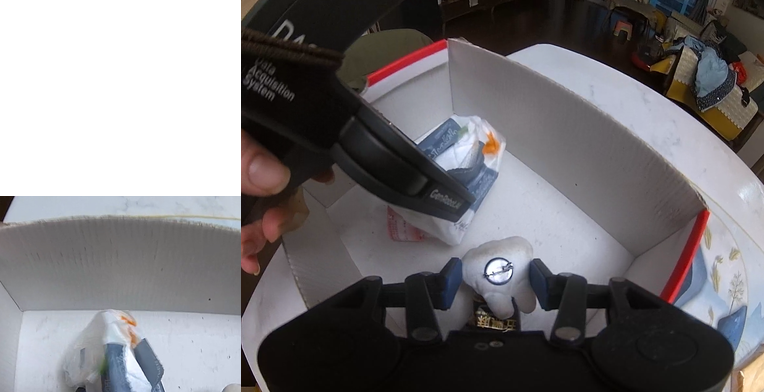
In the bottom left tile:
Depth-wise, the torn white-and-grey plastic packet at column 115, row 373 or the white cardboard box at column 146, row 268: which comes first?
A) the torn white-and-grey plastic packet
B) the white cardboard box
A)
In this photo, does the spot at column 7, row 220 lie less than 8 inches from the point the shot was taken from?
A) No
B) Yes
A)
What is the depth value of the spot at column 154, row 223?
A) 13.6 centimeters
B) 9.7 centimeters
A)
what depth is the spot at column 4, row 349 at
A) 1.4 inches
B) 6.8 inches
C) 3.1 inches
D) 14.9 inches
B)
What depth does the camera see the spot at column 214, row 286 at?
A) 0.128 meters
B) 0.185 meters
B)
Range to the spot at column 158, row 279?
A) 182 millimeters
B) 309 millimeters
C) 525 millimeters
A)
